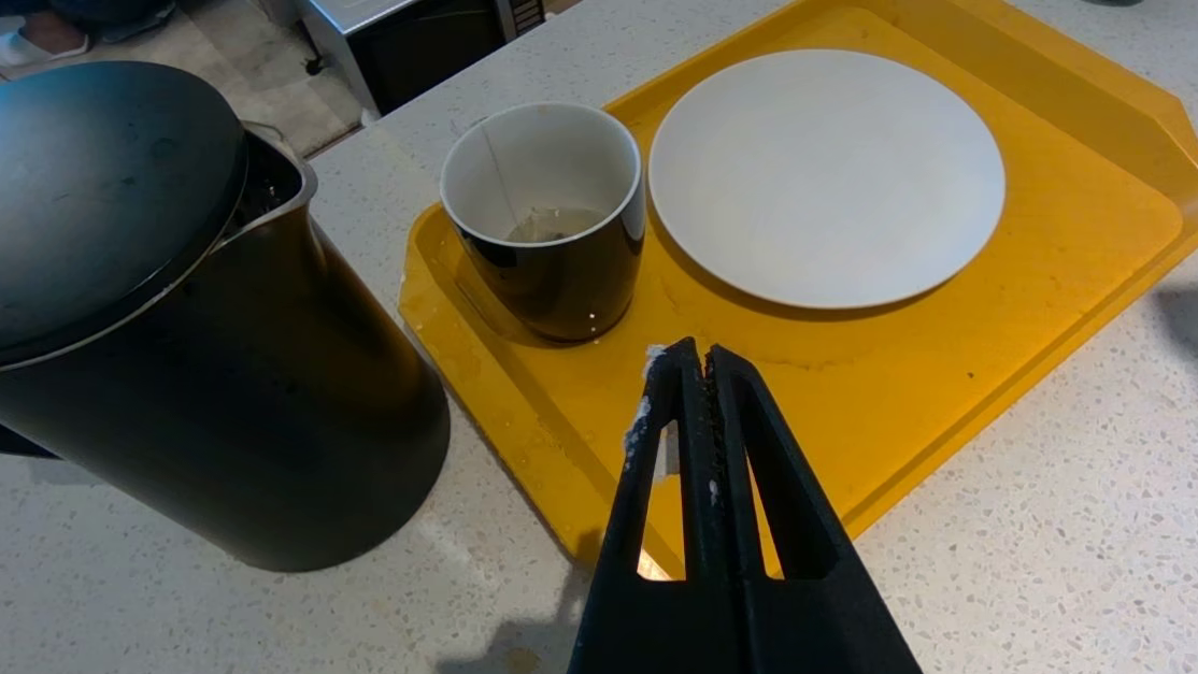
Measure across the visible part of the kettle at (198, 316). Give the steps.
Real size ≈ 17.2 cm
Opposite edges: (198, 79), (198, 532)
Size in pixels = 532 - 79 = 453 px
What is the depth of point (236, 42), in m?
1.825
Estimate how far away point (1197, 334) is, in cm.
36.3
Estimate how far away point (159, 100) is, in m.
0.221
